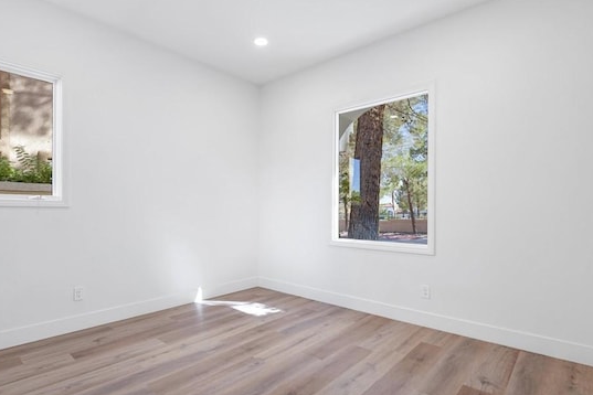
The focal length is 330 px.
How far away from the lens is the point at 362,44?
11.8 ft

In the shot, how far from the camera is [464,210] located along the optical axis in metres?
2.87

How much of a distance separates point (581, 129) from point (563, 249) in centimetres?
88

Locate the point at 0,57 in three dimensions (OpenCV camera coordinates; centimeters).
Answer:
(-232, -109, 269)

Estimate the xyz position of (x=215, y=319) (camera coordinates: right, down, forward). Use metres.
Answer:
(-0.81, 1.23, 3.29)

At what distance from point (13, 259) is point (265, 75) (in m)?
3.30

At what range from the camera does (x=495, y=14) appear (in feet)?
9.10

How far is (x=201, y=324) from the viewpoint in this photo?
10.3 feet

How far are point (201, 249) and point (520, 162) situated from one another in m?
3.37

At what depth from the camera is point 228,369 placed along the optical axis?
89.4 inches

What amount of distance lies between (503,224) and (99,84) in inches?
150

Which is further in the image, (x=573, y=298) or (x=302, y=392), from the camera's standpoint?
(x=573, y=298)

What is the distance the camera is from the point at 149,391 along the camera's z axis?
1998 mm

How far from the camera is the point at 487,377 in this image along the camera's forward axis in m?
2.11

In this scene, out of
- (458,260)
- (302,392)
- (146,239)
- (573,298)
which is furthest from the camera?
(146,239)

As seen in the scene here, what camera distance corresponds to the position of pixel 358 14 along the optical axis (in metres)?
3.04

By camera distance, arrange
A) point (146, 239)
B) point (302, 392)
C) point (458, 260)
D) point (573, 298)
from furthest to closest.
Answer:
point (146, 239) > point (458, 260) > point (573, 298) > point (302, 392)

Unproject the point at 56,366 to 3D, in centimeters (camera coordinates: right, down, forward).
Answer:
(-167, 119, 230)

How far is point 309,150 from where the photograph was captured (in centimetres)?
413

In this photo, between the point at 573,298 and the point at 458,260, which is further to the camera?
the point at 458,260

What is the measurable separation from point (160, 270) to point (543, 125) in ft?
12.4

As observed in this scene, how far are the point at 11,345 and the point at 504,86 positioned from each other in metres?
4.46

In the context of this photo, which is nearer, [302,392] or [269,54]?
[302,392]
